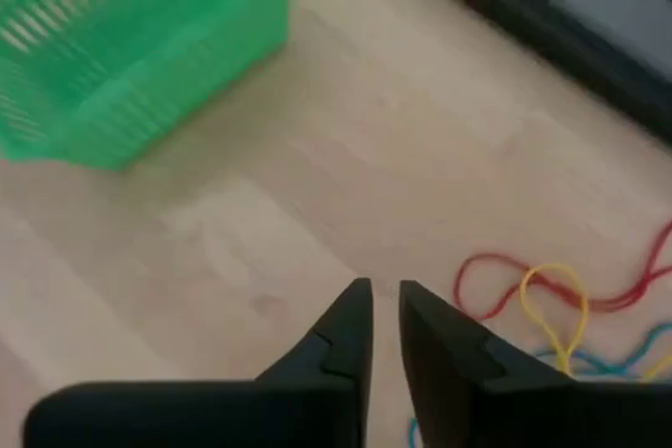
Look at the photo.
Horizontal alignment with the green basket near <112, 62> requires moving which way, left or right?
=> left
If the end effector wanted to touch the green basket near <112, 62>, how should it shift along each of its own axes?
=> 0.145 m left; 0.063 m up; 0.148 m forward
